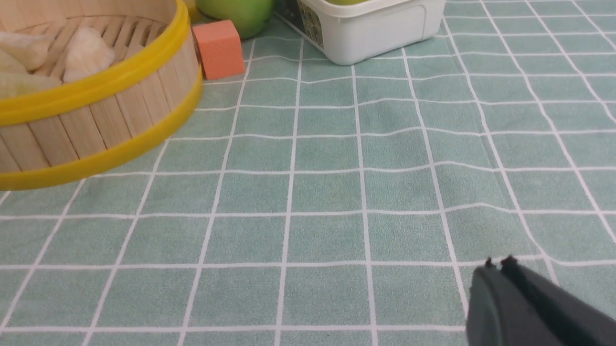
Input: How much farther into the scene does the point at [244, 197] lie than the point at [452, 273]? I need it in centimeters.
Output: 5.3 cm
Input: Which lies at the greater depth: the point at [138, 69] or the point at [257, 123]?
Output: the point at [257, 123]
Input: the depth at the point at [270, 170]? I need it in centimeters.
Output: 33.1 cm
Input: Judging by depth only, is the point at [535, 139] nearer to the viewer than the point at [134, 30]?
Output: yes
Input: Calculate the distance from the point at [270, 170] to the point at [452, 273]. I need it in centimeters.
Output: 14.0 cm
